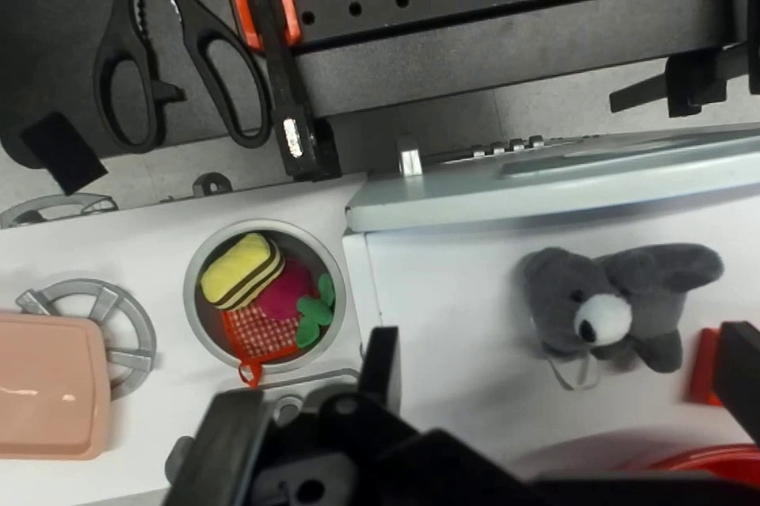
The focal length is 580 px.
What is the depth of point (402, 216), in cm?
19.6
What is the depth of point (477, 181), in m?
0.222
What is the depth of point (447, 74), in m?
0.327
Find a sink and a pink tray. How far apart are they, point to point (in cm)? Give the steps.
Sink: pixel (197, 294), depth ≈ 58.6 cm
Pink tray: pixel (25, 385), depth ≈ 56.2 cm
Gap in the image plane ≈ 17.8 cm
Depth gap = 58.6 - 56.2 = 2.4 cm
Distance = √(gap in the image plane² + depth gap²) = √(17.8² + 2.4²) = 18.0 cm
